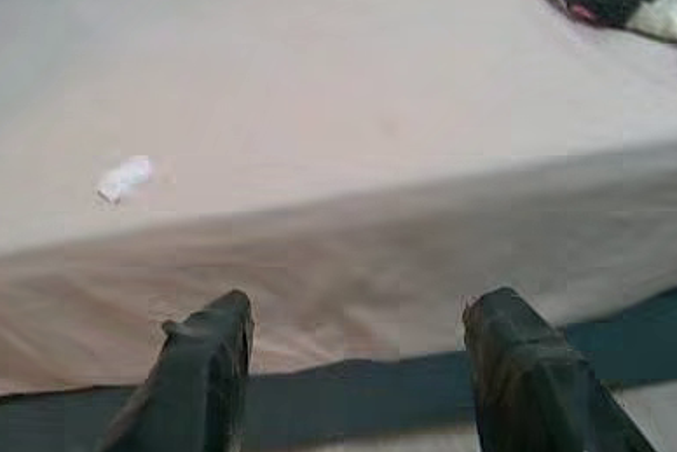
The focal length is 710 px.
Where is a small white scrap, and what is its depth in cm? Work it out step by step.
Pixel: (131, 173)
Endpoints: (99, 196), (149, 160)
Size in the image = √((149 − 99)² + (196 − 160)²) = 62 px
True size ≈ 7.2 cm
Depth = focal length × true size / size in the image = 710 × 7.2 / 62 = 82.5 cm
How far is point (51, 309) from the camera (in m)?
0.777
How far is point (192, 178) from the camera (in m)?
0.798
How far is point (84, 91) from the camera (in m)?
1.000
